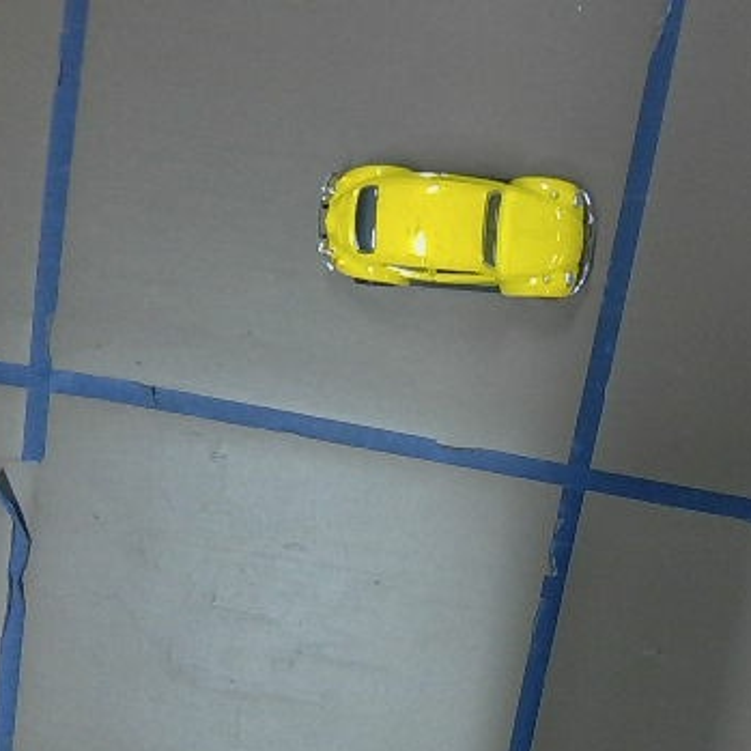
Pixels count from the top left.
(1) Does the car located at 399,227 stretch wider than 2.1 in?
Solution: no
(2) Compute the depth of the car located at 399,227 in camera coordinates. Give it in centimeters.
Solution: about 39.3 cm
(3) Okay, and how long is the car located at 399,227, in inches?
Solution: about 4.4 in
